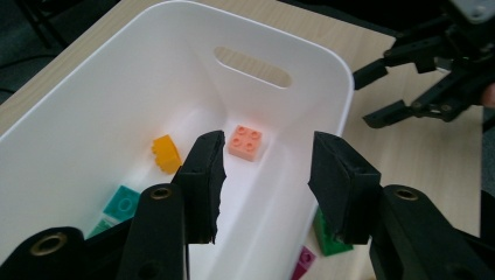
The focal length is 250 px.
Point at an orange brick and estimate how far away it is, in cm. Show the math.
Location: (166, 153)
Edges: (154, 161), (176, 150)
Apparent size = √((176 − 154)² + (161 − 150)²) = 25 px
True size ≈ 2.5 cm
Depth = focal length × true size ÷ apparent size = 250 × 2.5 ÷ 25 = 25.0 cm
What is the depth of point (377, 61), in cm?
27.0
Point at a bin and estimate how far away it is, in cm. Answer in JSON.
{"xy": [344, 98], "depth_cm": 17.9}
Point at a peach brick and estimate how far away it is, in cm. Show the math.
Location: (244, 141)
Edges: (240, 158), (250, 128)
Apparent size = √((250 − 240)² + (158 − 128)²) = 32 px
True size ≈ 3.7 cm
Depth = focal length × true size ÷ apparent size = 250 × 3.7 ÷ 32 = 28.9 cm
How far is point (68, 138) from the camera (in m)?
0.193
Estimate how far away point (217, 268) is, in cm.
24.9
